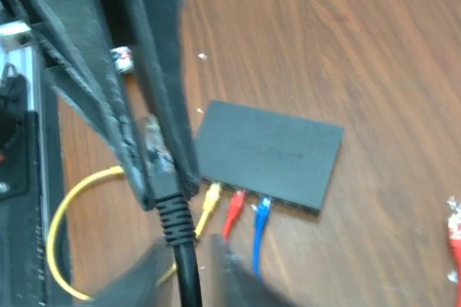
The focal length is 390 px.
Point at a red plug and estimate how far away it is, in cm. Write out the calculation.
Position in the image: (237, 203)
Edge pixels: (227, 237), (240, 190)
Apparent size = √((240 − 227)² + (237 − 190)²) = 49 px
Physical size ≈ 5.4 cm
Distance from the camera = focal length × physical size ÷ apparent size = 390 × 5.4 ÷ 49 = 43.0 cm
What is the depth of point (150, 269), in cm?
10.6
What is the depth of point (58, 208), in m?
0.491
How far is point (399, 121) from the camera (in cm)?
43.3
